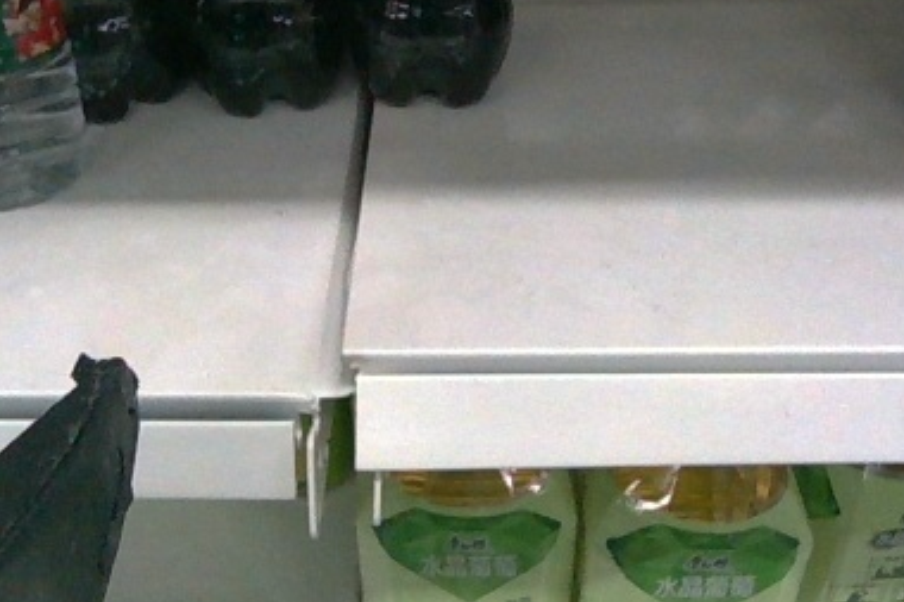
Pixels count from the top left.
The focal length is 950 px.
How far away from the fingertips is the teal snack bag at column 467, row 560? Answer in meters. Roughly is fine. Roughly 0.29 meters
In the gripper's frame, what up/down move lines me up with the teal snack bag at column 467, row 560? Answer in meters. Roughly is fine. 0.24 meters down
